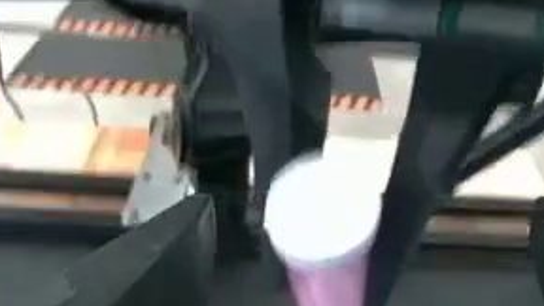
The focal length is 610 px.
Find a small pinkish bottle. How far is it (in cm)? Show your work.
Location: (322, 204)
Opposite edges: (272, 245), (368, 256)
Span in pixels = sqrt((368 - 272)^2 + (256 - 245)^2) = 97 px
Real span ≈ 2.2 cm
Depth = focal length * real span / span in pixels = 610 * 2.2 / 97 = 13.8 cm
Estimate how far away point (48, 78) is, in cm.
235.9
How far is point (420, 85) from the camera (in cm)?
15.2
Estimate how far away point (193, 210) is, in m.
0.097
